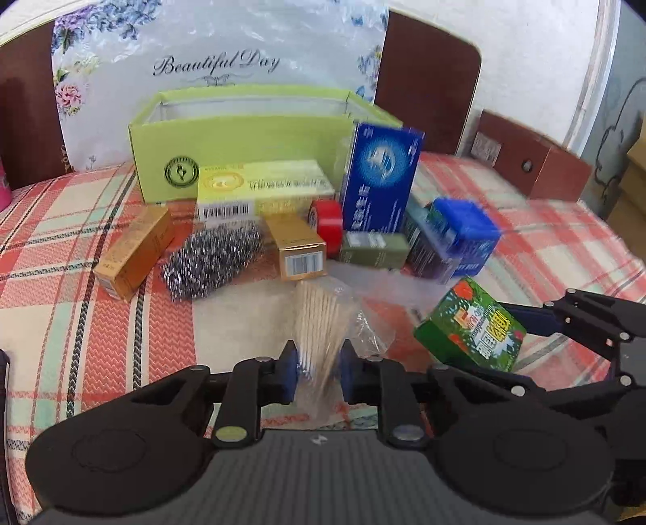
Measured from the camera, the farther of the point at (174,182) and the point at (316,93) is the point at (316,93).
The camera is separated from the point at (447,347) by 15.4cm.
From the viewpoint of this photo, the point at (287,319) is 20.5cm away.
